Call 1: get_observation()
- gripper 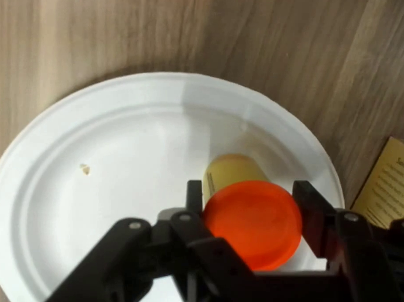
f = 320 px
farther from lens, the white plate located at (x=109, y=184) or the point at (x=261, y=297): The white plate located at (x=109, y=184).
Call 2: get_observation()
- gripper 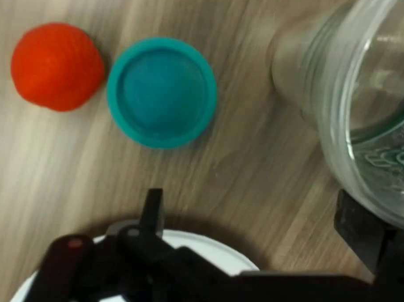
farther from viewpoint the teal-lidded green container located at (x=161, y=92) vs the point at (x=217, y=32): The point at (x=217, y=32).
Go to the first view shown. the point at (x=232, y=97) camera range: 0.165m.
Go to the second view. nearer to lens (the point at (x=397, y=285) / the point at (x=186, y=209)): The point at (x=397, y=285).
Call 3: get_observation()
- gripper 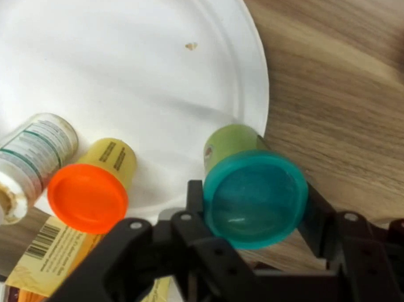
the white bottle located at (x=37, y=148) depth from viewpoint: 0.197m.
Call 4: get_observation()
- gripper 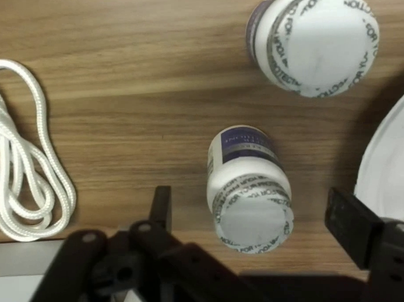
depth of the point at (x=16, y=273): 0.232m.
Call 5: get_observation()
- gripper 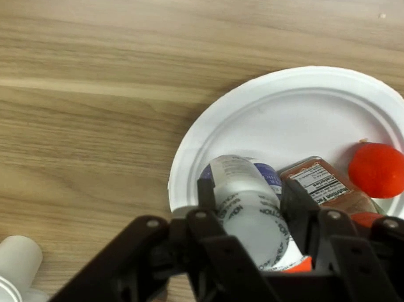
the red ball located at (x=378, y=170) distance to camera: 0.255m.
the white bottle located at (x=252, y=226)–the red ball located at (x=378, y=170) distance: 0.151m.
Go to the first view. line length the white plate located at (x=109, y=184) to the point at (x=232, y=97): 0.094m.
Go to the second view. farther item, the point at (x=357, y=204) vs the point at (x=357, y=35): The point at (x=357, y=204).
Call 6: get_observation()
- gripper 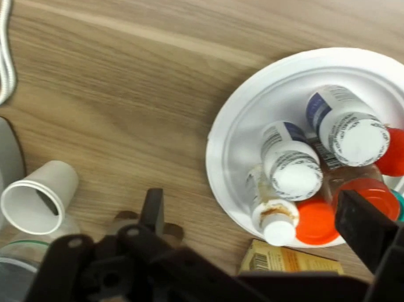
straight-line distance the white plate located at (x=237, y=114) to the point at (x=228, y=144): 0.035m.
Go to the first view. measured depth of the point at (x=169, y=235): 0.120m.
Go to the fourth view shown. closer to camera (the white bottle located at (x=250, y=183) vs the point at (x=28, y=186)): The white bottle located at (x=250, y=183).
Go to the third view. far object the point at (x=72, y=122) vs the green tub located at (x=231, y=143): The point at (x=72, y=122).
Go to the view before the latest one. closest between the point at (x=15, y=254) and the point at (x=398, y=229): The point at (x=398, y=229).
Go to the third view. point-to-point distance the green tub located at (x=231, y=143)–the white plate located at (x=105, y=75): 0.101m.
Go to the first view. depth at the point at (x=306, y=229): 0.151m.
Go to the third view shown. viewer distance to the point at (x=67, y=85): 0.219m.
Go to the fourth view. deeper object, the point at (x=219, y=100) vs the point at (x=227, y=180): The point at (x=219, y=100).
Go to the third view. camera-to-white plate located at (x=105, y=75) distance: 0.214m.
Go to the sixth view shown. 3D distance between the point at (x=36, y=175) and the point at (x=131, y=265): 0.259m.
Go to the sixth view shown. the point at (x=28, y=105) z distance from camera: 0.337m.
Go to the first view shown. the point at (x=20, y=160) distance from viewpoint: 0.172m.
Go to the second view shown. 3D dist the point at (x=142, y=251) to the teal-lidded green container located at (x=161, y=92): 0.078m.
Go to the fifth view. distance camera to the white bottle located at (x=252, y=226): 0.155m.
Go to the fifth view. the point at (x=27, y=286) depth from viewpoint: 0.299m.
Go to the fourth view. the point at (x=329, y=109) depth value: 0.221m.
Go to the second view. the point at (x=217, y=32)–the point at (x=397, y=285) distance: 0.158m.
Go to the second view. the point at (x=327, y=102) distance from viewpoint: 0.099m.
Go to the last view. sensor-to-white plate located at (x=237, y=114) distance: 0.310m.
